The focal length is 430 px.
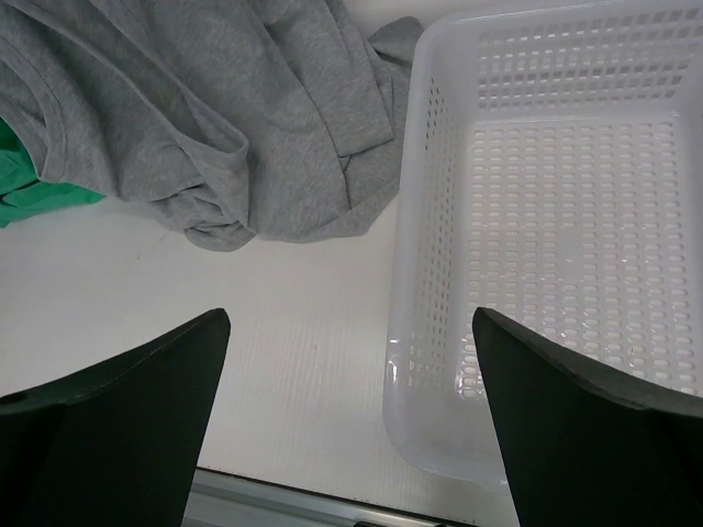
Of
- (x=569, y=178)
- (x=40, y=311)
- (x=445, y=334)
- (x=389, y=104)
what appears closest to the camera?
(x=445, y=334)

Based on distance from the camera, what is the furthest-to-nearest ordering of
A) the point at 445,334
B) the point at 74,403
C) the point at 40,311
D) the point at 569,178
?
the point at 40,311 > the point at 569,178 > the point at 445,334 > the point at 74,403

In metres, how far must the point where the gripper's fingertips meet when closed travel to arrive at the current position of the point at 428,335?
0.182

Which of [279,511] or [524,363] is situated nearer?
[524,363]

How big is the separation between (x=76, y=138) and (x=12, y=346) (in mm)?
272

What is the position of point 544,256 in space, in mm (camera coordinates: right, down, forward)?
(167, -11, 372)

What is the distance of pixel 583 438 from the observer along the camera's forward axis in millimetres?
80

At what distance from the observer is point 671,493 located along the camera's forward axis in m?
0.061

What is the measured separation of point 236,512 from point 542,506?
359 millimetres

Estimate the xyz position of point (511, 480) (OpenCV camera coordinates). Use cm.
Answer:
(4.4, 5.8, 11.7)

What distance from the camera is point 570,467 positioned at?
0.279 ft

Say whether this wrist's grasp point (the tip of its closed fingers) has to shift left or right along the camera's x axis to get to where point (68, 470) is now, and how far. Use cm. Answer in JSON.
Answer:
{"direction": "left", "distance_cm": 4.5}

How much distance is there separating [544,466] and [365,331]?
304 millimetres

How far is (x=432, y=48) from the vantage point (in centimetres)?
34.3

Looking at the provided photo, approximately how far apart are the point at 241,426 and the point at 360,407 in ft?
0.387

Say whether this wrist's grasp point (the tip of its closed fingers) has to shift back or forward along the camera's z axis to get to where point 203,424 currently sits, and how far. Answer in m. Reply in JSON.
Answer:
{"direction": "back", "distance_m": 0.021}

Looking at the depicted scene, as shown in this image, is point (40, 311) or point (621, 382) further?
point (40, 311)

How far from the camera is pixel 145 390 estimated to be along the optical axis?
0.306 feet

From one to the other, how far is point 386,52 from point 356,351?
330 millimetres

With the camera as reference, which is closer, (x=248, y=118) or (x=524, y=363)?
(x=524, y=363)

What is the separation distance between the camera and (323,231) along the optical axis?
43.5 centimetres

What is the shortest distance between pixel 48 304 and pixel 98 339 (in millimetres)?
92

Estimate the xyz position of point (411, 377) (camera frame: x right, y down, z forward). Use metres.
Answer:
(0.038, 0.071, 0.281)

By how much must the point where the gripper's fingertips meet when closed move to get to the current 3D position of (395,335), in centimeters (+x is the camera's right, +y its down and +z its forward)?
(3.0, 2.6, 13.2)

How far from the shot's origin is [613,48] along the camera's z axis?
0.345 metres

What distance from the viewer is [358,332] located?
0.400 metres

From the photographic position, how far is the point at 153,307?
46.6cm
